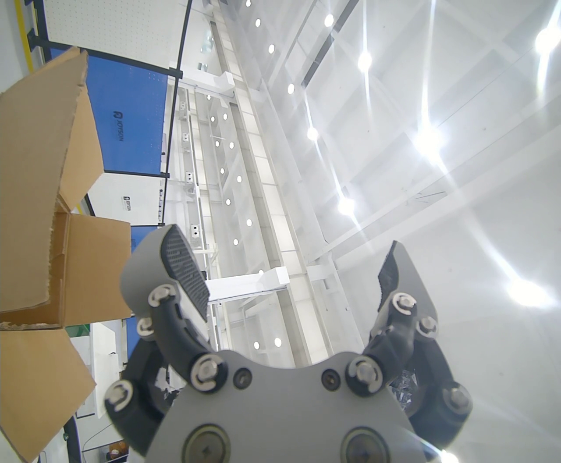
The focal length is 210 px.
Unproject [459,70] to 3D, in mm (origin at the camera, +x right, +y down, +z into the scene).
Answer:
(2650, -2467, 2943)

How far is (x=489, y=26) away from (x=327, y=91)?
3096 mm

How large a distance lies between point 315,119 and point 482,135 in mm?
3472

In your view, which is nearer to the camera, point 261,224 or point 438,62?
point 438,62

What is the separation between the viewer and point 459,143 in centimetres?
309.9

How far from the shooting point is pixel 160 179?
109.37 inches

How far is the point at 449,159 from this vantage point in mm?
3231

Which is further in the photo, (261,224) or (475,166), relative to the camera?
(261,224)

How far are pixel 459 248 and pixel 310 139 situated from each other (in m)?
4.004

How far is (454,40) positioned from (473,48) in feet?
1.153

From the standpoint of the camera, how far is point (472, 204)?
9.990 ft

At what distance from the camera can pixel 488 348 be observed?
9.747ft

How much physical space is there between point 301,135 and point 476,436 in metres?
7.136

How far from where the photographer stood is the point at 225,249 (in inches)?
293.89

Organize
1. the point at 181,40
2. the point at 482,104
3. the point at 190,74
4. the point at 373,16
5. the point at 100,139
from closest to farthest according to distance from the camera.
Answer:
1. the point at 181,40
2. the point at 100,139
3. the point at 482,104
4. the point at 373,16
5. the point at 190,74

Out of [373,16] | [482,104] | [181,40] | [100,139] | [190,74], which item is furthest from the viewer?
[190,74]

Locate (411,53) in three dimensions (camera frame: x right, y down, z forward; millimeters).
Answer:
(2183, -3100, 3421)

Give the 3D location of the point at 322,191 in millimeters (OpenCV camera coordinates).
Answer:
(906, -993, 5218)

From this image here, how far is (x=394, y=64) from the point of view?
3674 mm

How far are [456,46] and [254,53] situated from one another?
6074 mm

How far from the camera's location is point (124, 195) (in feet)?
9.397

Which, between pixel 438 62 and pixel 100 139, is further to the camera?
pixel 438 62

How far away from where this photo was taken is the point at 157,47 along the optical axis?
163.8 cm
